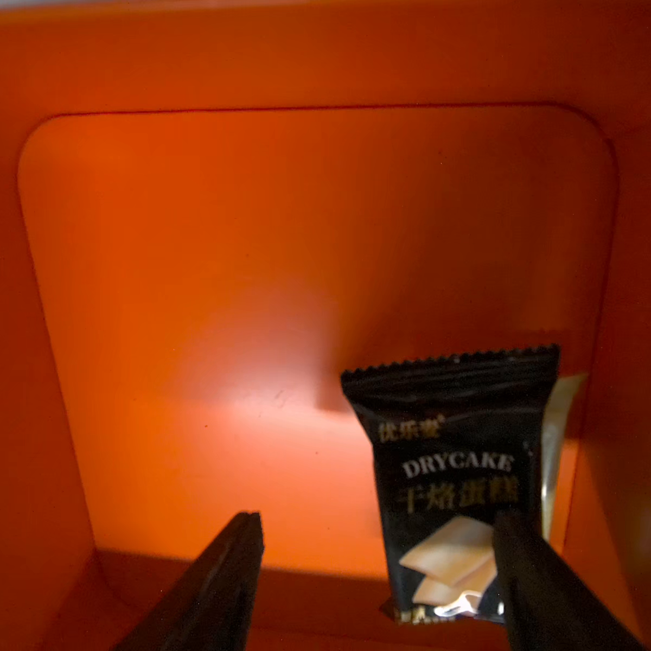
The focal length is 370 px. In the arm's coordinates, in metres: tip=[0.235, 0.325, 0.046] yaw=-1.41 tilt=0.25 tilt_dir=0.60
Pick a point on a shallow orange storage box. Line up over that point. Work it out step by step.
Shallow orange storage box: pixel (183, 206)
Spot straight below the gripper: (384, 467)
Gap right in the image ≈ -0.064 m
Gap up in the image ≈ 0.077 m
Image right, in the arm's axes = (cos(yaw), sin(yaw)) = (cos(-1.41), sin(-1.41)) = (0.160, -0.987)
Image up, in the arm's axes = (-sin(yaw), cos(yaw)) = (0.987, 0.160)
Move = gap right × image right + gap up × image up = -0.064 × (0.160, -0.987) + 0.077 × (0.987, 0.160) = (0.066, 0.075) m
Target = tip + move = (0.235, 0.325) + (0.066, 0.075) = (0.301, 0.400) m
Length of the move = √(0.066² + 0.075²) = 0.100 m
Already lined up (within 0.02 m)? 0.100 ≥ 0.02, so no
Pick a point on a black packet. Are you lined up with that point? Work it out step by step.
Black packet: pixel (451, 414)
Spot straight below the gripper: (384, 467)
Gap right in the image ≈ 0.020 m
Gap up in the image ≈ 0.018 m
Image right, in the arm's axes = (cos(yaw), sin(yaw)) = (cos(-1.41), sin(-1.41)) = (0.160, -0.987)
Image up, in the arm's axes = (-sin(yaw), cos(yaw)) = (0.987, 0.160)
Move = gap right × image right + gap up × image up = 0.020 × (0.160, -0.987) + 0.018 × (0.987, 0.160) = (0.021, -0.017) m
Target = tip + move = (0.235, 0.325) + (0.021, -0.017) = (0.256, 0.308) m
Length of the move = √(0.021² + (-0.017)²) = 0.027 m
Lined up (within 0.02 m)? 0.027 ≥ 0.02, so no
